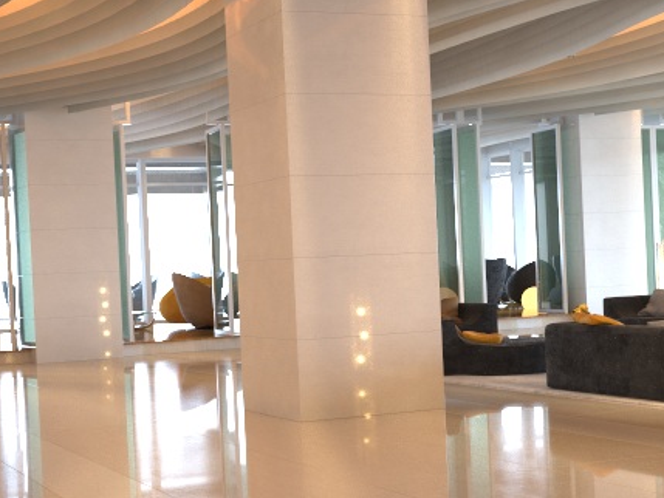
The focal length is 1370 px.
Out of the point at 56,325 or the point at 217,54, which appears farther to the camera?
the point at 56,325

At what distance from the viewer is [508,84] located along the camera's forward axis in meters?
20.0

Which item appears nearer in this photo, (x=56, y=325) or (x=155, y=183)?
(x=56, y=325)

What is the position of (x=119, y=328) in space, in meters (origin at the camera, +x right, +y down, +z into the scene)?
(-3.04, 1.15, 19.66)

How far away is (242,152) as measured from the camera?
11339 millimetres

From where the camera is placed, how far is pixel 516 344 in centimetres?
1370

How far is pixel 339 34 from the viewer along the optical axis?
10.6 metres

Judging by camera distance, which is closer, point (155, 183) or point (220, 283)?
point (220, 283)

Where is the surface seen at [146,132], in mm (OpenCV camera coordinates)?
(-3174, -1991, 23532)

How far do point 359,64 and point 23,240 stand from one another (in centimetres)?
1010

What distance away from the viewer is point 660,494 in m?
6.61

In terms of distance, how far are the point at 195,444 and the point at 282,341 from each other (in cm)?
158

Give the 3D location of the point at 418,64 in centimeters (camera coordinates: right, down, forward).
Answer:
(69, -146, 1090)

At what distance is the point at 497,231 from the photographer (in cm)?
3062

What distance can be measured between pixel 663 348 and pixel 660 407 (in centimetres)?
47

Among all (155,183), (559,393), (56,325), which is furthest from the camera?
(155,183)

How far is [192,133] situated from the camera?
952 inches

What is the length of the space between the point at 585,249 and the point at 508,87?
405 cm

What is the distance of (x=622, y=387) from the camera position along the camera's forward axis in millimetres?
10973

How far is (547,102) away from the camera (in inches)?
868

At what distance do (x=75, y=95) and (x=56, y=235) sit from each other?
2.13 metres

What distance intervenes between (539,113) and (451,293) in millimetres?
3408

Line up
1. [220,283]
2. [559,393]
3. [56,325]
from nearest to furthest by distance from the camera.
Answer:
1. [559,393]
2. [56,325]
3. [220,283]
